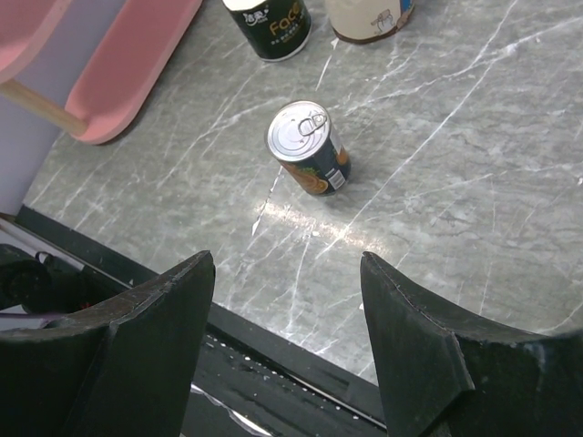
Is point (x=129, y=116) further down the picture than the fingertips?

no

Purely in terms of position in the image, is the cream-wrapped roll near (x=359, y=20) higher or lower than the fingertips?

higher

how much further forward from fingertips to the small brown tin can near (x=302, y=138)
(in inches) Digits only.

8.8

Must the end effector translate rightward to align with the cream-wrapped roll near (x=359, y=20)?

yes

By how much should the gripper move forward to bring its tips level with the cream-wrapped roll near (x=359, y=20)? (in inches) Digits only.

16.6

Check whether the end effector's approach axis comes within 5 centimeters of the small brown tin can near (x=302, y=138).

no

